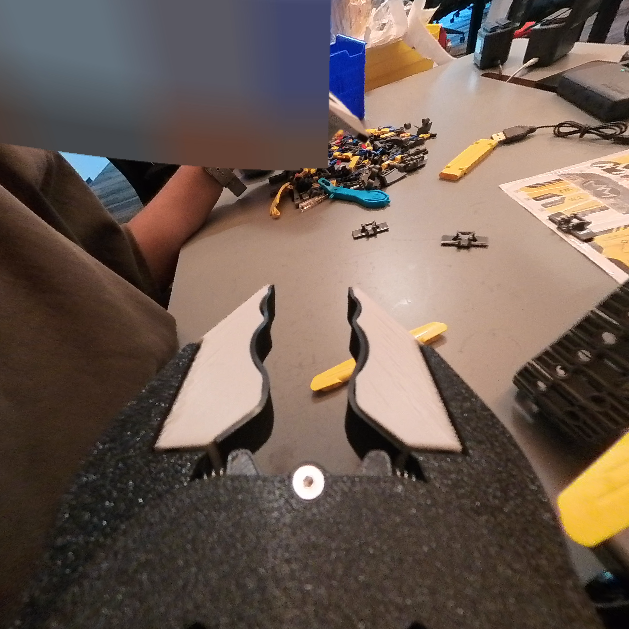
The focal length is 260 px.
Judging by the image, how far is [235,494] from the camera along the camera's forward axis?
50 millimetres

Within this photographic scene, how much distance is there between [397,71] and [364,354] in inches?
33.11

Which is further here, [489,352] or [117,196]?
[117,196]

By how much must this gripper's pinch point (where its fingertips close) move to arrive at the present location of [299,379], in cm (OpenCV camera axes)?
(-1.1, 6.3, 4.5)

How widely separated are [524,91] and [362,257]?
16.78 inches

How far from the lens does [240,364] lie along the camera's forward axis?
8.5 centimetres

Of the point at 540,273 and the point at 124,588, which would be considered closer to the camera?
the point at 124,588

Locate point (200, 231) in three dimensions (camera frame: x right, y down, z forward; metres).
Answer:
(-0.170, -0.123, 0.392)

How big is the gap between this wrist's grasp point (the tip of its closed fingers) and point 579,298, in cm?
18.8

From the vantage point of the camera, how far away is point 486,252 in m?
0.230

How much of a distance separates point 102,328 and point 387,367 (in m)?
0.211

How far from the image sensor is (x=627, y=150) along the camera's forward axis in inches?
10.53

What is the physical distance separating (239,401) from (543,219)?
0.991ft

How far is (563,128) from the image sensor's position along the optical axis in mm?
321

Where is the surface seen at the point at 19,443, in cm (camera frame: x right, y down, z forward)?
(-15.4, 6.7, 13.8)

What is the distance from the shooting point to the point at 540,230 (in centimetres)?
23.1

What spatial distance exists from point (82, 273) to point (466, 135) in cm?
47.7

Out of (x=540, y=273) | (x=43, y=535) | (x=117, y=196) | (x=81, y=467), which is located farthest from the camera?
(x=117, y=196)

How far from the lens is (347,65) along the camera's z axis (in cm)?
43.6

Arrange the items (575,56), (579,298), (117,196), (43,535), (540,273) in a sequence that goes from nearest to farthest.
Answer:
(43,535) → (579,298) → (540,273) → (575,56) → (117,196)

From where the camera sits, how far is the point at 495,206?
265mm

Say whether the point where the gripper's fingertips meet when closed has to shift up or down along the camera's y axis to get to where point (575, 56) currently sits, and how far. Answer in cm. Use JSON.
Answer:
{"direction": "up", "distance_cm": 42.2}

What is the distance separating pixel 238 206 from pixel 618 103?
471 mm

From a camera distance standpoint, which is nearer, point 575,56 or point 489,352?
point 489,352

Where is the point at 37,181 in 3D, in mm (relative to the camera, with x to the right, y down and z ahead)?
(-241, -116, 229)

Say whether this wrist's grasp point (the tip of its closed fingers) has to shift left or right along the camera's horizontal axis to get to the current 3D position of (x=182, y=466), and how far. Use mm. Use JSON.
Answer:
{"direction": "left", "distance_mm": 29}

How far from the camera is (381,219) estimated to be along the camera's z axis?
29.7 centimetres
